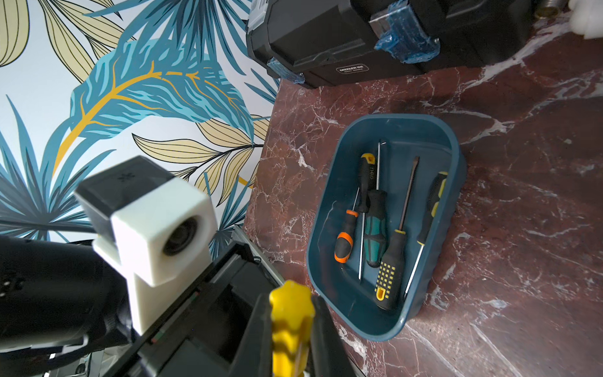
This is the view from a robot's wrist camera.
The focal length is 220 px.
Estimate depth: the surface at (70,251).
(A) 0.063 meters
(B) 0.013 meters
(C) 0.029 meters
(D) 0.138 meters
D
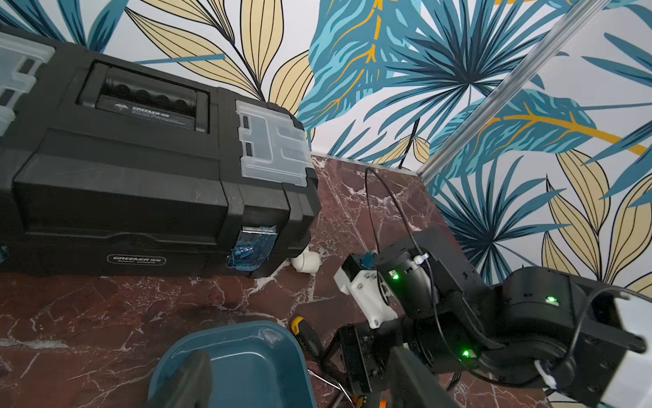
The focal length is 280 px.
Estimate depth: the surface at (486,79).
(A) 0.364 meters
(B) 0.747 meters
B
